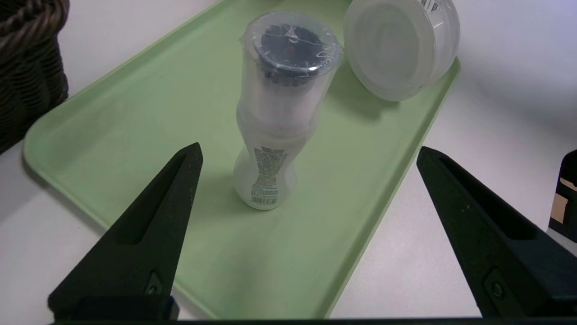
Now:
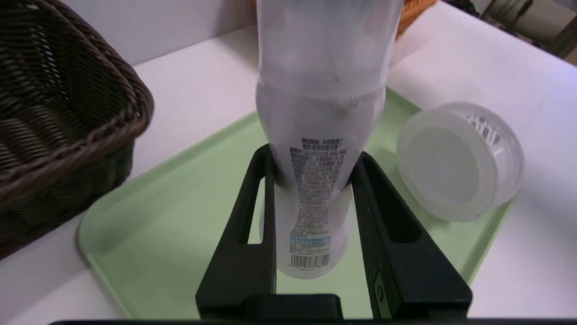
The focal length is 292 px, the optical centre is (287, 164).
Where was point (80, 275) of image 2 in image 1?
[39, 194]
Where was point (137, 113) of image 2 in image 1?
[48, 5]
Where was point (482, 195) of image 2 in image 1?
[422, 66]
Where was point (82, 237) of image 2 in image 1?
[29, 160]
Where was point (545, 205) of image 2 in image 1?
[484, 82]
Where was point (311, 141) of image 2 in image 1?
moved
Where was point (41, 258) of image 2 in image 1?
out of view
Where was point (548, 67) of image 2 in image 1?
out of view
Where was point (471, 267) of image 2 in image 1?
[418, 141]
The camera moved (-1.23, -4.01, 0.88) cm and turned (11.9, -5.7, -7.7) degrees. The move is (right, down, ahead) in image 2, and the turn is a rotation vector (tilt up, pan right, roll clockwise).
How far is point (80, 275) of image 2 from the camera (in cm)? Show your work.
In image 1: (39, 194)
Lens distortion: small
With the camera's turn undone = (39, 194) rotated by (-11.9, 5.7, 7.7) degrees = (73, 222)
Parallax in y = 222 - 275 = -53 px
Pixels from centre = 222 - 164 = 58 px
Depth = (focal length × move down - pixels from centre × move ahead) / parallax = (292 × (-4.01) - 58 × 0.88) / (-53) = (-1170.92 - 51.04) / (-53) = -1221.96 / (-53) = 23.1 cm
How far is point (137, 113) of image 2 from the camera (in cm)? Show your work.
In image 1: (48, 5)
Lens distortion: small
With the camera's turn undone = (48, 5) rotated by (-11.9, 5.7, 7.7) degrees = (127, 60)
Parallax in y = 60 - 113 = -53 px
Pixels from centre = 60 - 164 = -104 px
Depth = (focal length × move down - pixels from centre × move ahead) / parallax = (292 × (-4.01) - (-104) × 0.88) / (-53) = (-1170.92 - (-91.52)) / (-53) = -1079.4 / (-53) = 20.4 cm
